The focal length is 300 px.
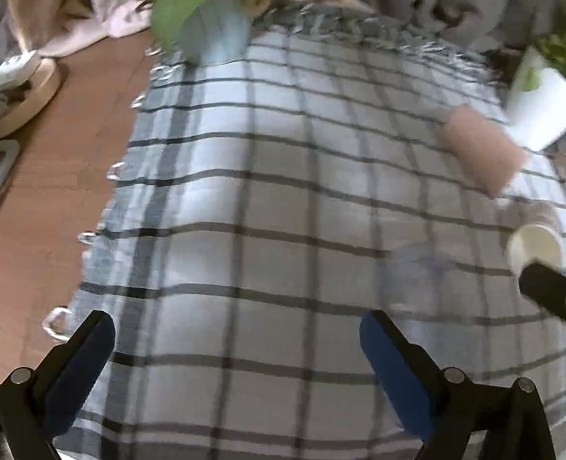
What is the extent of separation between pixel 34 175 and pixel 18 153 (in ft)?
0.207

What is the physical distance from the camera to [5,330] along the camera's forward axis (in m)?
0.175

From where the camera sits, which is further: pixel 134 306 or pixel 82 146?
pixel 82 146

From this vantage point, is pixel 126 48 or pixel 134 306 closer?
pixel 134 306

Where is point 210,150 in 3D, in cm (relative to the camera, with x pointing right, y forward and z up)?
(-7.0, 27.9, 7.8)

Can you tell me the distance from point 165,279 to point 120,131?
0.634 ft

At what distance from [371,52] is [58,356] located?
532 millimetres

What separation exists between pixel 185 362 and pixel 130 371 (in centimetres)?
4.4

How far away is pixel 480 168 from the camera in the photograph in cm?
28.8

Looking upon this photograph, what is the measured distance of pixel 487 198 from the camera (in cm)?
30.3

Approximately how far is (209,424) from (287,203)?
0.626ft

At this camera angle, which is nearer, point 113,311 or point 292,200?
point 113,311

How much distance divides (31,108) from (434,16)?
675 millimetres

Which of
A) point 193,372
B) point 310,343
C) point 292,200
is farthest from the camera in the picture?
point 292,200

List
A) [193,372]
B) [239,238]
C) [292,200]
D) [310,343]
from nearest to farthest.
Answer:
[193,372] < [310,343] < [239,238] < [292,200]

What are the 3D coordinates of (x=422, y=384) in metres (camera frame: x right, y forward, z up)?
(0.040, 0.068, -0.041)

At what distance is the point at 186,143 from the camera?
28.2cm

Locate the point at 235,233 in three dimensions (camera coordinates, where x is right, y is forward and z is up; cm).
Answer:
(-3.9, 24.4, -0.3)

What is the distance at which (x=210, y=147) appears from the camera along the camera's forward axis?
0.924 feet

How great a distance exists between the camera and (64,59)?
37.1 cm

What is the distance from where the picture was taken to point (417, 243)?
26.2 centimetres

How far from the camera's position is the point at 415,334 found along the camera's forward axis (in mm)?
223

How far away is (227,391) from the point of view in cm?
18.8
